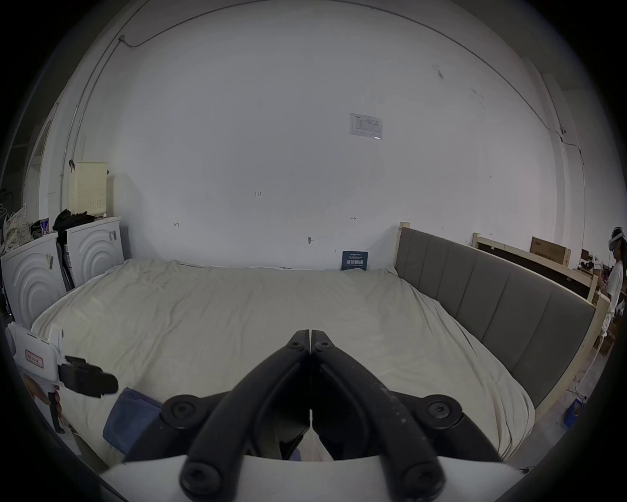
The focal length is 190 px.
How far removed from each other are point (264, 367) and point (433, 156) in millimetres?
1560

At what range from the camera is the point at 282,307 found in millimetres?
701

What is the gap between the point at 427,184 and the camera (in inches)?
44.64

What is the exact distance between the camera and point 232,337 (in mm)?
496

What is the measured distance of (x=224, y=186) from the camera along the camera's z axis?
107.5 centimetres

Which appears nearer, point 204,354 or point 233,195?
point 204,354

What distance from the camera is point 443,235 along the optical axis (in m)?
1.232

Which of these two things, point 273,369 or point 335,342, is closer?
point 273,369

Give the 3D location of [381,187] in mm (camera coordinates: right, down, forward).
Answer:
(452, -426, 1131)

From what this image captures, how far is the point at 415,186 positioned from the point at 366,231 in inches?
19.48

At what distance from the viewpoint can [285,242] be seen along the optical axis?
3.894ft

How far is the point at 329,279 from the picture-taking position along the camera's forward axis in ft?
3.347

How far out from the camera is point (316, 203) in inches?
44.90

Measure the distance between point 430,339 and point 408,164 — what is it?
1.118 m

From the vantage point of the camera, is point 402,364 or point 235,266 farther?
point 235,266

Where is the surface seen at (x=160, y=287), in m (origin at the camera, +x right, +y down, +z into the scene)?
(-0.758, 0.178, 0.705)

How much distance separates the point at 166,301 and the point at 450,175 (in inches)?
76.50

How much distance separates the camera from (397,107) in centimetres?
98.0

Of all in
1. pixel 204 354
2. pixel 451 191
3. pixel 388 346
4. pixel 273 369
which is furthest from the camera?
pixel 451 191

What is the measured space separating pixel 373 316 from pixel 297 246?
0.697 meters

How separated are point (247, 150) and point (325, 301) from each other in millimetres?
1013

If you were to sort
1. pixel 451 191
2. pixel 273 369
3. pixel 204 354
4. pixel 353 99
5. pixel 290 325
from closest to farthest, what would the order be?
pixel 273 369 → pixel 204 354 → pixel 290 325 → pixel 353 99 → pixel 451 191

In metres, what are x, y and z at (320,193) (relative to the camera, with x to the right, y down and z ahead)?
(0.040, -0.362, 1.126)
